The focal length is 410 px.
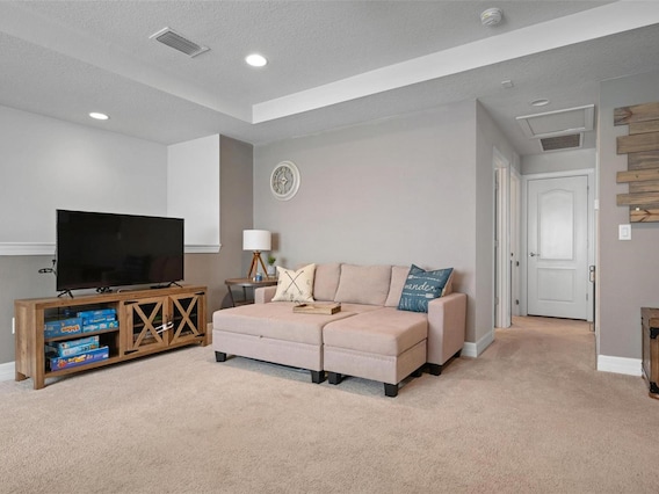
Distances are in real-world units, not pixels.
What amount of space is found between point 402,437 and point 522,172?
4.93 metres

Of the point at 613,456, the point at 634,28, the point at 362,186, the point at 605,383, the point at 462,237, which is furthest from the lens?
the point at 362,186

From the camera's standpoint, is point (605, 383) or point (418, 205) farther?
point (418, 205)

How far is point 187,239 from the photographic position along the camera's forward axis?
5.16 m

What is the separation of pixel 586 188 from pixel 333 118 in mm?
3737

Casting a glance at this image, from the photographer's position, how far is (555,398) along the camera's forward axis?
2.65 meters

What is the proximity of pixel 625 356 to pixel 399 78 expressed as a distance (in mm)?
2896

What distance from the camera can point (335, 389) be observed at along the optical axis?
2.91m

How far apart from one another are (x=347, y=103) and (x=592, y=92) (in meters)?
2.13

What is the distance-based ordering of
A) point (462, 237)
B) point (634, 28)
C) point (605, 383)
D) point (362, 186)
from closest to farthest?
point (634, 28) → point (605, 383) → point (462, 237) → point (362, 186)

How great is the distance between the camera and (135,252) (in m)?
3.85

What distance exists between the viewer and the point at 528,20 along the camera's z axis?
107 inches

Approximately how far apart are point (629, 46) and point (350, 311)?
2808mm

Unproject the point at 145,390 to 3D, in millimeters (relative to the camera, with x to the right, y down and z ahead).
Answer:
(-1311, 1024, 2945)

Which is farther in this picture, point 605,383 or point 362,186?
point 362,186

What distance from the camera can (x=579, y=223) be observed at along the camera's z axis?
5.51 metres

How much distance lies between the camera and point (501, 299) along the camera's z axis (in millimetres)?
5071

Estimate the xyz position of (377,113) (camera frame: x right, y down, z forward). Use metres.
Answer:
(0.49, -1.35, 4.06)

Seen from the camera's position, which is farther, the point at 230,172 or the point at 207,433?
the point at 230,172

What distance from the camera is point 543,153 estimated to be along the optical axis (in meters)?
5.63

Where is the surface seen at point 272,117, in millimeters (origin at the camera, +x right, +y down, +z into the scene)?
(-600, -1361, 4285)

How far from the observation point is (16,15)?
2.66 metres

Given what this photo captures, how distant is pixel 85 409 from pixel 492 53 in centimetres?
369
